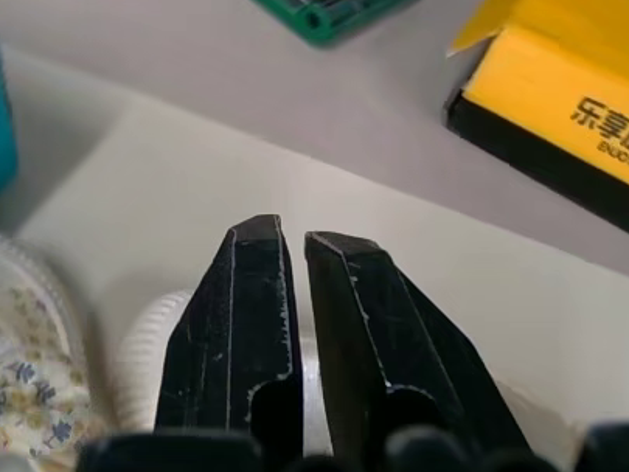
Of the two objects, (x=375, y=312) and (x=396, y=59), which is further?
(x=396, y=59)

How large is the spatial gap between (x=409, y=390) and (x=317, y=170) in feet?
0.85

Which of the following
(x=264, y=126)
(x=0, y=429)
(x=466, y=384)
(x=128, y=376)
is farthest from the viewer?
(x=264, y=126)

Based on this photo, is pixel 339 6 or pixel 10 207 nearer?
pixel 10 207

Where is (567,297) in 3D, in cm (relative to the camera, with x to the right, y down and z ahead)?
(12.4, 3.0, 31.7)

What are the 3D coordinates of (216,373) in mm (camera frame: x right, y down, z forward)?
(-10, 14, 64)

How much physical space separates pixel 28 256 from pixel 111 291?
0.04m

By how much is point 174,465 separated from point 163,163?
257 mm

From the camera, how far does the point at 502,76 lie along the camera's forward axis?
327mm

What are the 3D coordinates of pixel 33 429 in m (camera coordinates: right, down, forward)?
(-0.080, 0.055, 0.168)

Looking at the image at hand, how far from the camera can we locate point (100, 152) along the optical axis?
29.3cm

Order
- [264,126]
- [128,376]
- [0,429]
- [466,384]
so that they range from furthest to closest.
[264,126], [128,376], [0,429], [466,384]

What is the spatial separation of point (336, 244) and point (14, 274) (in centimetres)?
18.3

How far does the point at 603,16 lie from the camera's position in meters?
0.34

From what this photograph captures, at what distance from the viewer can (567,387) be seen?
28.8cm

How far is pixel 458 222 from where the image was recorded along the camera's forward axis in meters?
0.33

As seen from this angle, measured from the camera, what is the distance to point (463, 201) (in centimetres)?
33.5

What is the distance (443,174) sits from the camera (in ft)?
1.12

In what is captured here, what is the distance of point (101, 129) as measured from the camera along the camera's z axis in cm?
30.1

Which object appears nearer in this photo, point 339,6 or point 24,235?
point 24,235

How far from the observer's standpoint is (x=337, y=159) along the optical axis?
0.33 meters

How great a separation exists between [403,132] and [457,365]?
294 mm

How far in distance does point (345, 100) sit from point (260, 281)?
0.964ft
